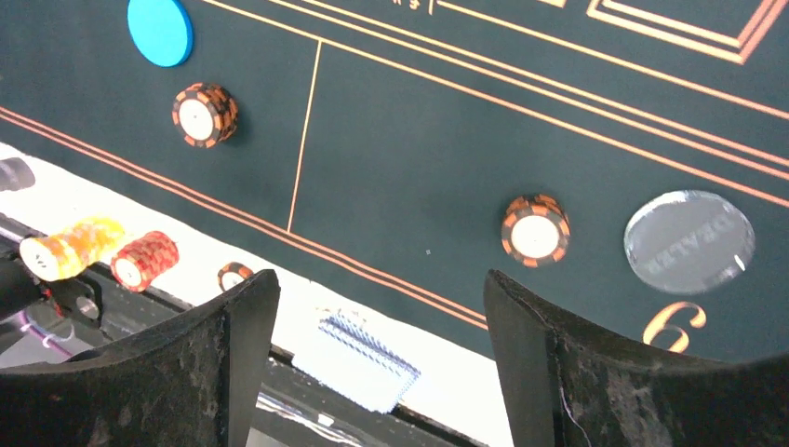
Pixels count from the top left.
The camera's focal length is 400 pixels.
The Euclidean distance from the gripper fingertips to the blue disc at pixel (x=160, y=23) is 26 cm.
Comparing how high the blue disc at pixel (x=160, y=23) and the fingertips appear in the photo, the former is higher.
